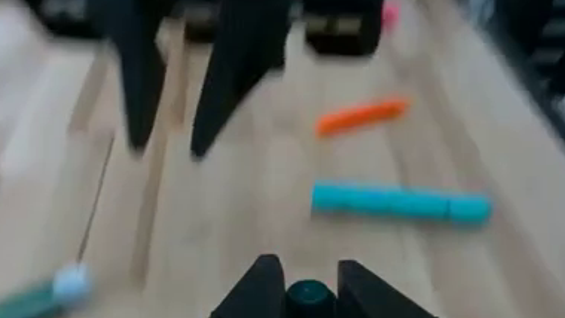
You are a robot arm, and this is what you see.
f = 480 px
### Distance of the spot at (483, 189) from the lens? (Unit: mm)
353

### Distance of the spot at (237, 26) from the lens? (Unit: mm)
228

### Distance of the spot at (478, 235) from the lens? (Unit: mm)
322

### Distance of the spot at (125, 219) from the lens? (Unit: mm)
331

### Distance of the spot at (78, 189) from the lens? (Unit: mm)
351

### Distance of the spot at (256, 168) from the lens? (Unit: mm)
368

